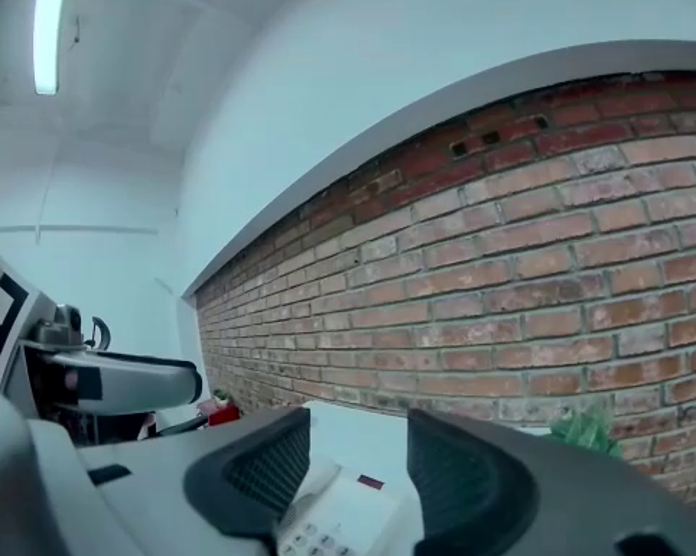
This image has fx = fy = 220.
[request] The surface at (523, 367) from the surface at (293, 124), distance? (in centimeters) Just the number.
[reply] 85.3
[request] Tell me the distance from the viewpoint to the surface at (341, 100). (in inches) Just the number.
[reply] 18.6
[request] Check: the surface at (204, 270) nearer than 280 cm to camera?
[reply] yes
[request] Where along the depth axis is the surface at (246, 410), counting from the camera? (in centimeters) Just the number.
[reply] 110.6
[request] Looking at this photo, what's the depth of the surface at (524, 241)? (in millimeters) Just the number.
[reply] 343
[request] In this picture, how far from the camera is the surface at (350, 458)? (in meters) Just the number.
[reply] 0.358
